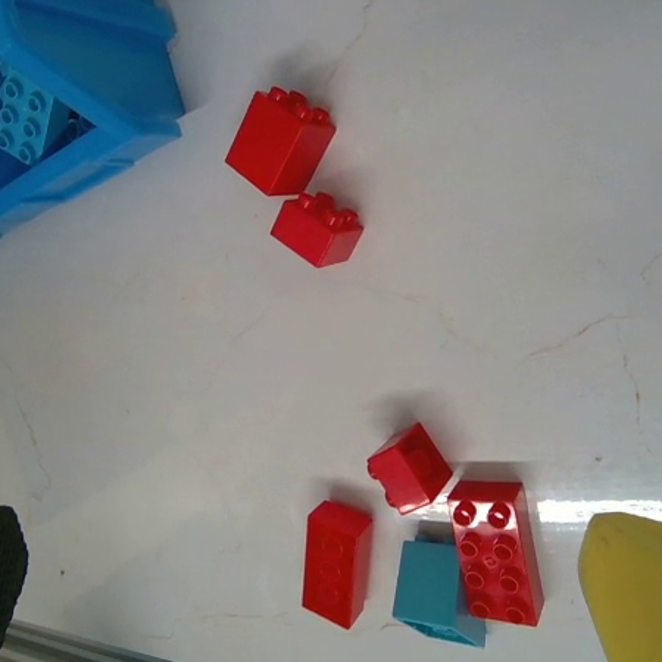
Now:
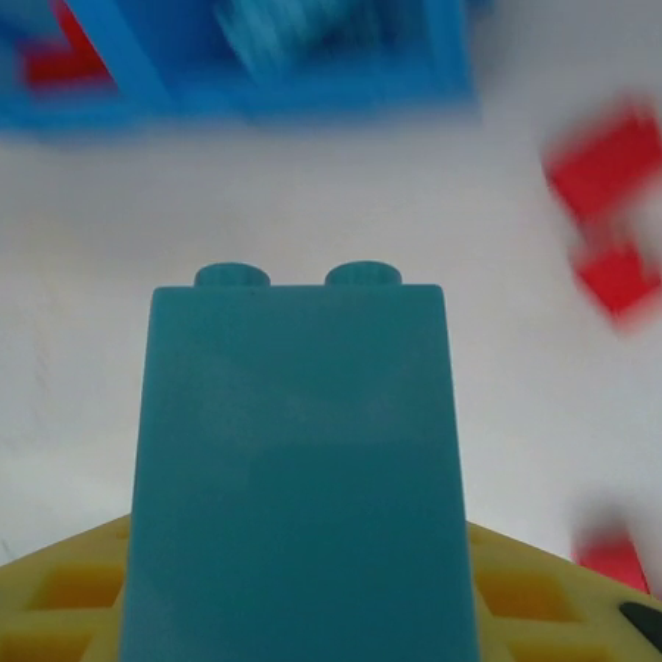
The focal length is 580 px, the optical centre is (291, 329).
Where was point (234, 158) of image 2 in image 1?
[77, 226]
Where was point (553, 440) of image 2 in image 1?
[346, 363]
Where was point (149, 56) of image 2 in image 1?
out of view
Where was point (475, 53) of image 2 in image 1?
[183, 81]
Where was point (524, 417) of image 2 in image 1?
[321, 352]
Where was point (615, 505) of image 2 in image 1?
[404, 399]
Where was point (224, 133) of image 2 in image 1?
[64, 210]
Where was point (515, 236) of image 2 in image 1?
[261, 213]
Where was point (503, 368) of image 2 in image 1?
[294, 320]
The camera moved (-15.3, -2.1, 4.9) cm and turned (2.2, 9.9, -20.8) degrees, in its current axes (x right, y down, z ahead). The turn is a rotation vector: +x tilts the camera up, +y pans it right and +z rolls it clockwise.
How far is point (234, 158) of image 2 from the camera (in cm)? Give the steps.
In image 1: (77, 226)
Lens distortion: small
Without the rotation = (77, 226) rotated by (-2.2, -9.9, 20.8) degrees = (11, 149)
Parallax in x = 11 - 234 = -223 px
Pixels from centre = 11 - 291 = -280 px
Depth = (focal length · move right - pixels from centre · move ahead) / parallax = (580 · (-15.3) - (-280) · 4.9) / (-223) = (-8874 - (-1372)) / (-223) = -7502 / (-223) = 33.6 cm
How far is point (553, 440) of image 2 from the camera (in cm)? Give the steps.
In image 1: (346, 363)
Lens distortion: small
Without the rotation = (346, 363) rotated by (-2.2, -9.9, 20.8) degrees = (228, 384)
Parallax in x = 228 - 553 = -325 px
Pixels from centre = 228 - 291 = -63 px
Depth = (focal length · move right - pixels from centre · move ahead) / parallax = (580 · (-15.3) - (-63) · 4.9) / (-325) = (-8874 - (-308.7)) / (-325) = -8565.3 / (-325) = 26.4 cm
